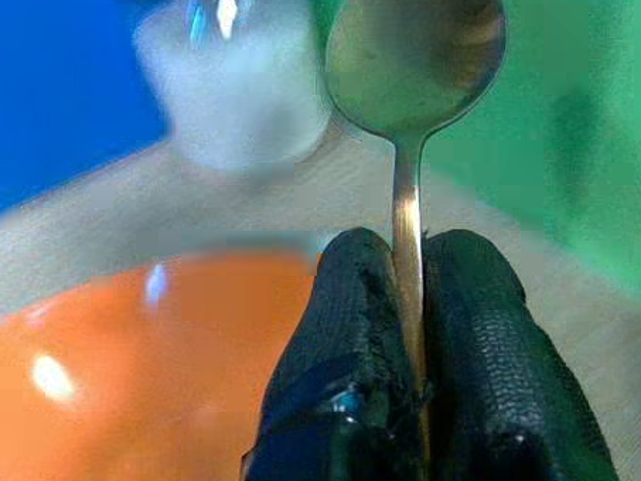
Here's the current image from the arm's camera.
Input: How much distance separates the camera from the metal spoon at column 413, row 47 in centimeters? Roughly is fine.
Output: 12
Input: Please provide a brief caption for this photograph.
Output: Spoon held by a black gripper
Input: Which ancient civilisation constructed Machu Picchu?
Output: The Inca civilisation
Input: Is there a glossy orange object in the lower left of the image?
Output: Yes, a glossy orange object is visible in the lower left.
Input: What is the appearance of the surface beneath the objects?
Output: A plain, light greyish-beige surface
